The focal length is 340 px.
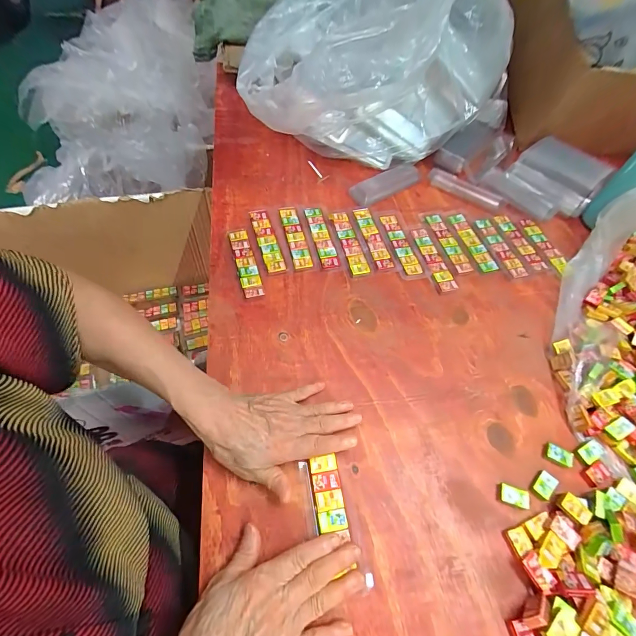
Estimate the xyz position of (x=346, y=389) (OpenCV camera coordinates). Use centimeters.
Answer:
(3.3, 8.2, 38.9)

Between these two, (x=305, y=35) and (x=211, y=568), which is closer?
(x=211, y=568)

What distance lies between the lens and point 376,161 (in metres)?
0.596

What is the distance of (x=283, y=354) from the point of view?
1.328 ft

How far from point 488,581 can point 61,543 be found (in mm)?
339

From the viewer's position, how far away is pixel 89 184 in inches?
35.31

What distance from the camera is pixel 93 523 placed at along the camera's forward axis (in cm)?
24.0

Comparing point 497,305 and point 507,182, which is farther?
point 507,182

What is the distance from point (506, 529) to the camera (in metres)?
0.323

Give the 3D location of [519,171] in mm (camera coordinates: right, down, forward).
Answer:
(361, -262, 611)

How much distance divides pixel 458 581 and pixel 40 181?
1.188 m

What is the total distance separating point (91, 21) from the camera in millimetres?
1510

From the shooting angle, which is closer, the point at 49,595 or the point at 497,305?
the point at 49,595

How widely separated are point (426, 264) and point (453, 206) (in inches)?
5.96

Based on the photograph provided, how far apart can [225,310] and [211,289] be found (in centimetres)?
4.1

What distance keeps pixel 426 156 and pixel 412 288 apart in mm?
286

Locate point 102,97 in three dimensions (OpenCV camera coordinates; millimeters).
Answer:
(-789, -809, 1251)

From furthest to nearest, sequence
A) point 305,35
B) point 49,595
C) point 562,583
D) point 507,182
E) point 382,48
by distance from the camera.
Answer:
point 507,182, point 305,35, point 382,48, point 562,583, point 49,595

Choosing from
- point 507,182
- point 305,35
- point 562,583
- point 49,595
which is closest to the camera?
point 49,595

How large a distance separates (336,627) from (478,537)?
150 mm

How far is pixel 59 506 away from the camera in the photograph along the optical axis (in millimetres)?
221

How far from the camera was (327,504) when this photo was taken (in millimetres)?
316

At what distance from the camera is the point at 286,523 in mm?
312
